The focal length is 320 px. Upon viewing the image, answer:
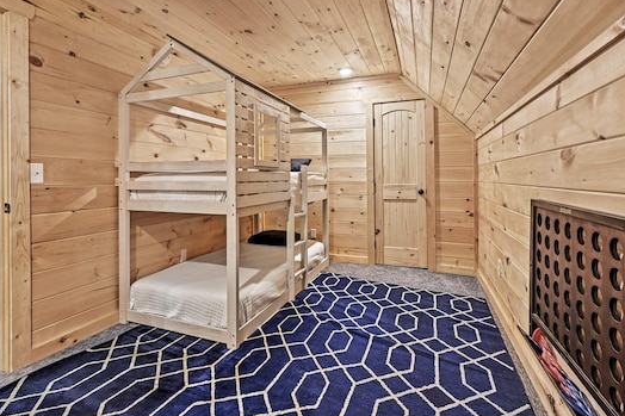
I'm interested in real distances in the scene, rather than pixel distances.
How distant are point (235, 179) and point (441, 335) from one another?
1.73m

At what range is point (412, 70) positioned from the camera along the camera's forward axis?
3.27 metres

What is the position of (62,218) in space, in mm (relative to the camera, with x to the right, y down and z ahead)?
(-1583, 66, 1962)

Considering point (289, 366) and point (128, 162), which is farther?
point (128, 162)

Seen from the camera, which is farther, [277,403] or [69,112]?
[69,112]

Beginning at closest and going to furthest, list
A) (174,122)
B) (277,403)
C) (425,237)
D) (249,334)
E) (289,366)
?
(277,403), (289,366), (249,334), (174,122), (425,237)

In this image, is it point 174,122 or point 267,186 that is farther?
point 174,122

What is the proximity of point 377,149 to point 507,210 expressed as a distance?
76.2 inches

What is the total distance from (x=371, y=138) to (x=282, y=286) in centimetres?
224

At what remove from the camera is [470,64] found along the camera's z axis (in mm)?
2042

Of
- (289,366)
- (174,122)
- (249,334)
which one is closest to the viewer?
(289,366)

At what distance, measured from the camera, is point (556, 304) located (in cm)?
142

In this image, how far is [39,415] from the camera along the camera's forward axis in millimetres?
1403

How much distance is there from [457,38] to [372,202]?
2311mm

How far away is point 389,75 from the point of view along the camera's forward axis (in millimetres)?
3827

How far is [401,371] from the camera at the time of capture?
1804 millimetres

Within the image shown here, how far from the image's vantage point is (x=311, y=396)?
1.58 metres

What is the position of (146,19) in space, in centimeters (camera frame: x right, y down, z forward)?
(-125, -142, 232)

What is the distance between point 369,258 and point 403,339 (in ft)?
6.10

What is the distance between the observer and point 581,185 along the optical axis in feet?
3.98

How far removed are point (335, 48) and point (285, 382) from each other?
2.80 m

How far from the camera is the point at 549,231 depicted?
4.85 feet

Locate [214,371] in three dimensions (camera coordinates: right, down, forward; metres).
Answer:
(-0.55, 0.91, 1.77)
